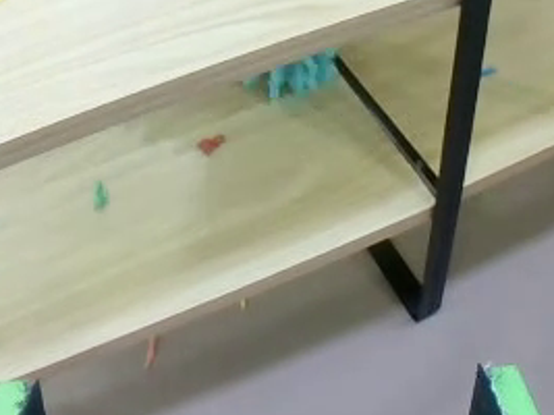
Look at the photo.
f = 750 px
What depth would a depth sensor at the camera report for pixel 270,77? Answer: 0.578 m.
Which is the more faraway one, pixel 173,349 or pixel 164,65? Answer: Pixel 173,349.
Tell me which of pixel 67,96 and pixel 247,204 is more distant from the lens. Answer: Pixel 247,204.
Depth to pixel 175,164, please. Answer: 0.532 m.
From the camera, how far is pixel 148,198? Answer: 0.514 m.
So how far is pixel 247,204 from pixel 175,164? Answer: 0.066 m.
